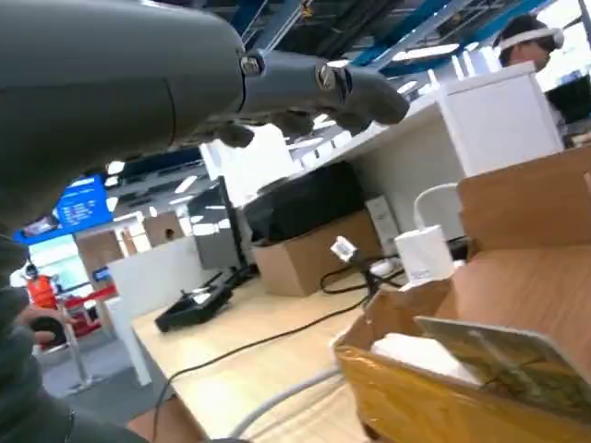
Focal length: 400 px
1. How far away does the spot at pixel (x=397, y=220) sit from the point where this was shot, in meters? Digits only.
0.906
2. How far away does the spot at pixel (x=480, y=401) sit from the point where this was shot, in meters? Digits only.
0.160
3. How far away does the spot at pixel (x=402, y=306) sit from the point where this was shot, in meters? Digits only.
0.287
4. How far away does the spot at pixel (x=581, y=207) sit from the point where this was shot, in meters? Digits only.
0.240
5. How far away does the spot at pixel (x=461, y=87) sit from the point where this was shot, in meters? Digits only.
0.509
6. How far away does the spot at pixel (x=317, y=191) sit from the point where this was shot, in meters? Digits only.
0.828
